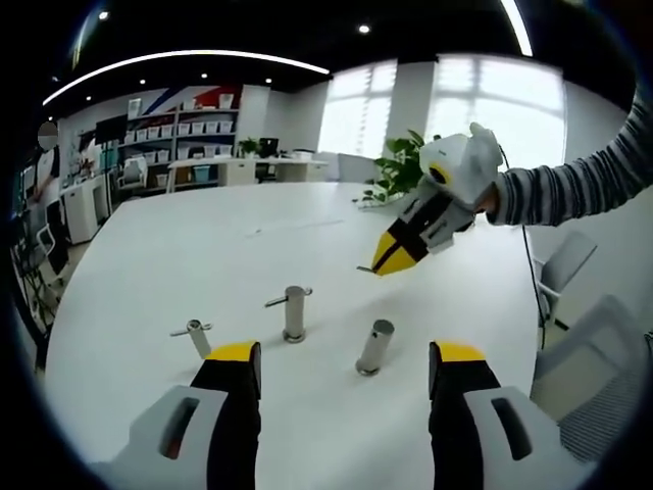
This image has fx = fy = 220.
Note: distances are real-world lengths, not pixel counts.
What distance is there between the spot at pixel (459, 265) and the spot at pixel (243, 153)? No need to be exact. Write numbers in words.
three hundred thirty-two centimetres

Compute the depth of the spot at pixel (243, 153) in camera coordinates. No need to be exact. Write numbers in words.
two hundred eighty-four centimetres

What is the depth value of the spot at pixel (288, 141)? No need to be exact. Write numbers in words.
five hundred ten centimetres

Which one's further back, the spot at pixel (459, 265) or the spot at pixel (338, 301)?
the spot at pixel (459, 265)

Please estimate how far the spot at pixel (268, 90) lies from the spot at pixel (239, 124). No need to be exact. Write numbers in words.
one hundred twenty-four centimetres

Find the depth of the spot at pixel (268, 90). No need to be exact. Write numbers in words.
four hundred twenty-one centimetres

